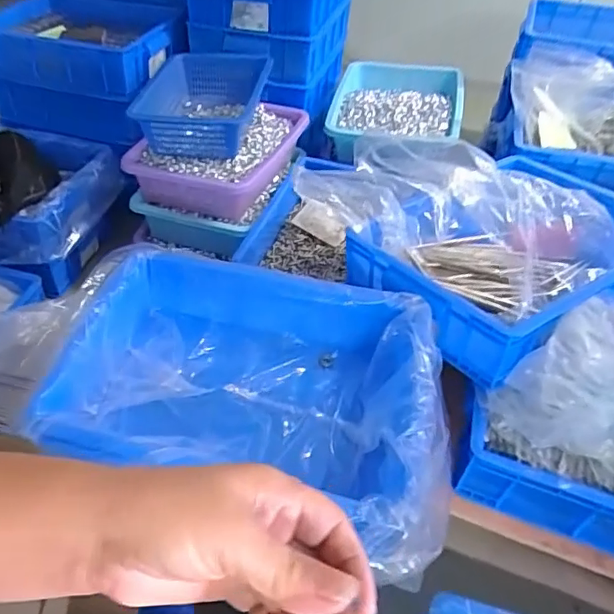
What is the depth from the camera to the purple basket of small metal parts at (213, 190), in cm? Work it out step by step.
Edges: (124, 171), (308, 117)
Actual span across the line of sight ≈ 41.0 cm
Span in pixels = sqrt((308 - 124)^2 + (171 - 117)^2) = 192 px
Focal length ≈ 530 px
Depth = focal length * actual span / span in pixels = 530 * 41.0 / 192 = 113.2 cm
